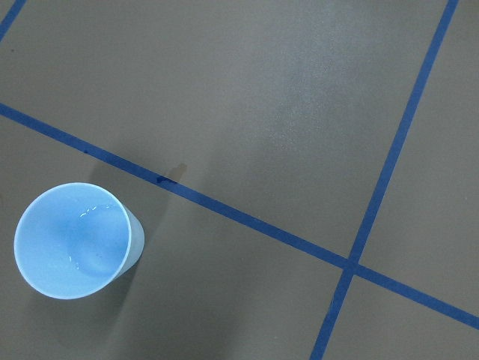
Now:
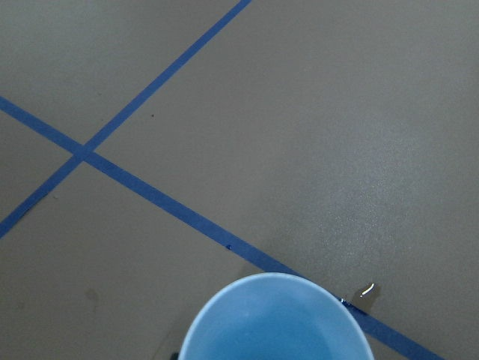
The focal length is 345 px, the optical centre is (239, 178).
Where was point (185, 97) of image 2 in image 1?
[37, 29]
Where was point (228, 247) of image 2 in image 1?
[85, 151]
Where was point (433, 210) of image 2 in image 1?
[229, 107]
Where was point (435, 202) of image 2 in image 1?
[231, 100]
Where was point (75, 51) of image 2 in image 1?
out of view
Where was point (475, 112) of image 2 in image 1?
[275, 18]
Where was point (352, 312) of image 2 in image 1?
[168, 183]
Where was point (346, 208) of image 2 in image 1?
[168, 113]
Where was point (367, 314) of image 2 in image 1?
[177, 183]
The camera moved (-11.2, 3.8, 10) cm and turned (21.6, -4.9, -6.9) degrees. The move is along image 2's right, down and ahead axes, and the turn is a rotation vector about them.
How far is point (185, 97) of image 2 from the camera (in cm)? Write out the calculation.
In image 1: (37, 29)
Lens distortion: small
Without the rotation = (37, 29) rotated by (-21.6, 4.9, 6.9) degrees = (100, 152)
Parallax in x = 100 − 185 = -85 px
Pixels from centre = 100 − 239 = -139 px
Depth = (focal length × move right − pixels from centre × move ahead) ÷ parallax = (345 × (-11.2) − (-139) × 10) ÷ (-85) = (-3864 − (-1390)) ÷ (-85) = -2474 ÷ (-85) = 29.1 cm
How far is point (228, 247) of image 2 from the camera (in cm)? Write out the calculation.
In image 1: (85, 151)
Lens distortion: small
Without the rotation = (85, 151) rotated by (-21.6, 4.9, 6.9) degrees = (111, 266)
Parallax in x = 111 − 228 = -117 px
Pixels from centre = 111 − 239 = -128 px
Depth = (focal length × move right − pixels from centre × move ahead) ÷ parallax = (345 × (-11.2) − (-128) × 10) ÷ (-117) = (-3864 − (-1280)) ÷ (-117) = -2584 ÷ (-117) = 22.1 cm
